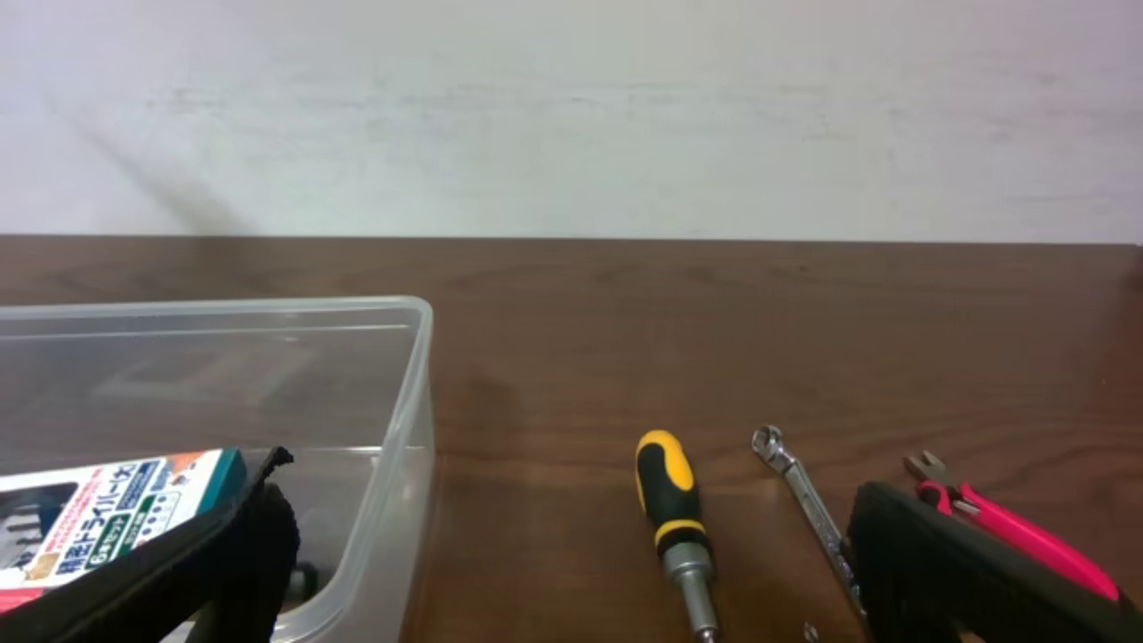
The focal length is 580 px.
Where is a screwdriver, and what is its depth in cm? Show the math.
Pixel: (665, 479)
Edges: (656, 542), (705, 531)
Apparent size = sqrt((705 - 656)^2 + (542 - 531)^2) = 50 px
True size ≈ 2.3 cm
Depth = focal length * true size / apparent size = 580 * 2.3 / 50 = 26.7 cm
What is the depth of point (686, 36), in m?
0.514
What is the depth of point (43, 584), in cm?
24.5
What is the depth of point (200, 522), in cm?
7.6
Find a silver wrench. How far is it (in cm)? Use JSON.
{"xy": [768, 445], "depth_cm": 33.9}
